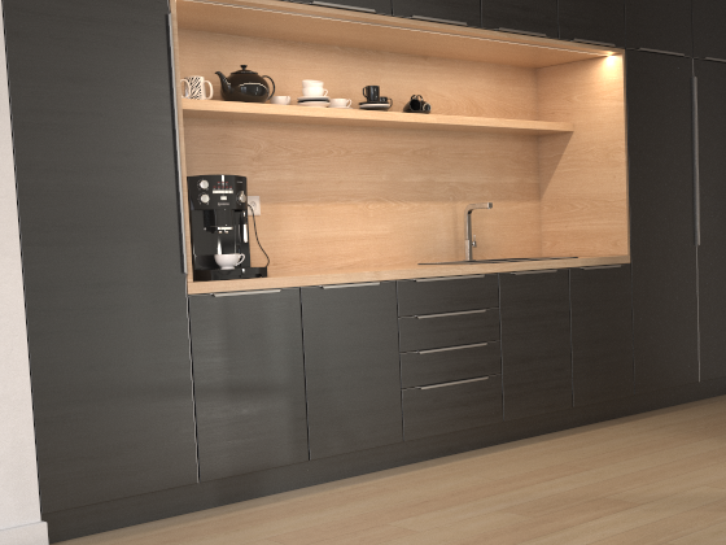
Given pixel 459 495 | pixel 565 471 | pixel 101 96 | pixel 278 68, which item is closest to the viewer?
pixel 101 96

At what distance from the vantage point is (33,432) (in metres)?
3.84

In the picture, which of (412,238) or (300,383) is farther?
(412,238)

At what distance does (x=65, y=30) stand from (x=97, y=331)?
1000 millimetres

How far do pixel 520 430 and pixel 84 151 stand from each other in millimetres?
2491

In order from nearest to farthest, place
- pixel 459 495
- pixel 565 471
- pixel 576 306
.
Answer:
pixel 459 495 → pixel 565 471 → pixel 576 306

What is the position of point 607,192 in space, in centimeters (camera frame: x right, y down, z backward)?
(128, -42, -596)

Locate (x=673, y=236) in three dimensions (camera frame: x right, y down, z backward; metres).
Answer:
(1.68, -0.20, -6.13)

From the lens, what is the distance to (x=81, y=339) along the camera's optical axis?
13.0 ft

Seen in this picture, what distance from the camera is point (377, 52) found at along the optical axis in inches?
220

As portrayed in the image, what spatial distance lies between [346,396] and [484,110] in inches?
80.3

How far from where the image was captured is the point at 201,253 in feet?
14.5

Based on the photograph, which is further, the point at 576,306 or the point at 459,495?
the point at 576,306

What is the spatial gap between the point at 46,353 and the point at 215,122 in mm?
1504

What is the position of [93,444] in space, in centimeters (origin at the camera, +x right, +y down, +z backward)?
(-91, 59, -398)

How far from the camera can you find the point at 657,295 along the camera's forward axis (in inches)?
238

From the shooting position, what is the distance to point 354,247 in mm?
5483

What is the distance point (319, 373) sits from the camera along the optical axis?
181 inches

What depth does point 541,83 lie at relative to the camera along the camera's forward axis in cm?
628

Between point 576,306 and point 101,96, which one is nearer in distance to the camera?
point 101,96

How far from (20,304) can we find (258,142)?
1617 millimetres

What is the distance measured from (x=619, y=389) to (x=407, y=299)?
154 centimetres

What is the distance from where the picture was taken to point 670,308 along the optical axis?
6.11 meters
